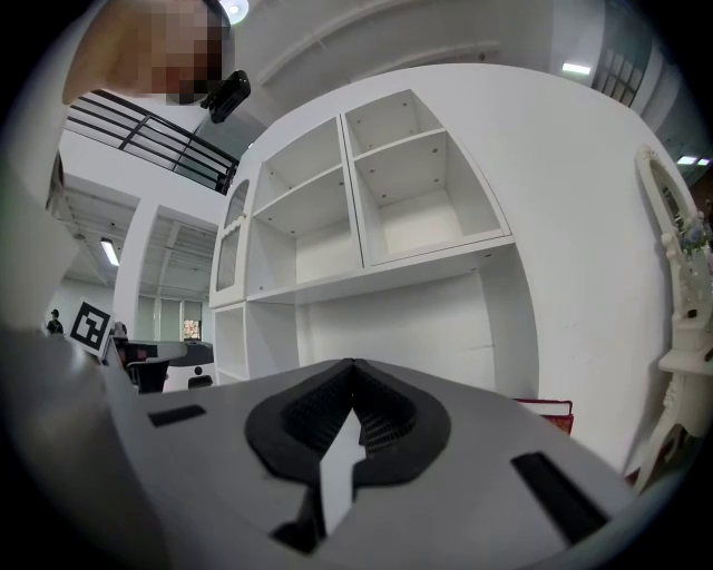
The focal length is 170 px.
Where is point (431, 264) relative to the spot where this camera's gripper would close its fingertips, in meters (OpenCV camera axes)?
(0.153, -0.085, 0.206)

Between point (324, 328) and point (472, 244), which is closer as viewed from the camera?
point (472, 244)

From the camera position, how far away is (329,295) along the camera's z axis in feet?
1.782

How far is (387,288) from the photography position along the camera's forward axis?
552 millimetres

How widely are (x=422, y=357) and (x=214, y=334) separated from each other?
2.608 ft

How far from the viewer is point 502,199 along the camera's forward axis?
9.44 inches

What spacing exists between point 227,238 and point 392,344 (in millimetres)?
778

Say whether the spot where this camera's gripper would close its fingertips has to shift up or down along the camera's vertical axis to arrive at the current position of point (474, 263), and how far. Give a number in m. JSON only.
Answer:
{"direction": "up", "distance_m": 0.093}

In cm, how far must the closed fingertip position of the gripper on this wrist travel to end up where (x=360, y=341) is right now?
53.5

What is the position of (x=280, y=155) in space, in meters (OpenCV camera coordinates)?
(-0.337, -0.552, 0.602)

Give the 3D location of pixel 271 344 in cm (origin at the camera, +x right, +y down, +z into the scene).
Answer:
(-29.4, 22.0, 52.1)

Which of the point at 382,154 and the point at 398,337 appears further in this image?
the point at 398,337

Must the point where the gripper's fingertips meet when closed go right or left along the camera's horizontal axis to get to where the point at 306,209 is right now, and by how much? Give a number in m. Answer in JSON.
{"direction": "left", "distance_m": 0.176}

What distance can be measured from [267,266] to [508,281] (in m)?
0.712

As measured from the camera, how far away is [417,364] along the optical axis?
50.4 cm

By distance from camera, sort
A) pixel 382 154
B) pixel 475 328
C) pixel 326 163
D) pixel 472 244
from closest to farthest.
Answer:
pixel 472 244 < pixel 382 154 < pixel 475 328 < pixel 326 163

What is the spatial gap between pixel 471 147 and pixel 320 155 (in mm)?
614

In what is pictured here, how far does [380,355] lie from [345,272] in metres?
0.375

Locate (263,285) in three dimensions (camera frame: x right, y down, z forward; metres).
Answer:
(-0.330, 0.017, 0.550)

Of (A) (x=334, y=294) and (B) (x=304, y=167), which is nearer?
(A) (x=334, y=294)

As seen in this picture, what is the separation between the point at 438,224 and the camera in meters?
0.515

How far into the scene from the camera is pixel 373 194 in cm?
53.3

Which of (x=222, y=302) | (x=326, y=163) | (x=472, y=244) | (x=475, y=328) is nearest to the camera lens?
(x=472, y=244)

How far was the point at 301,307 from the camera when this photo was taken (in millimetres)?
773

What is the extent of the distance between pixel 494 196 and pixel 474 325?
14.62 inches

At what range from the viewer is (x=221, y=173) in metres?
1.876

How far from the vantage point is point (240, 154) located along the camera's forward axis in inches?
90.78
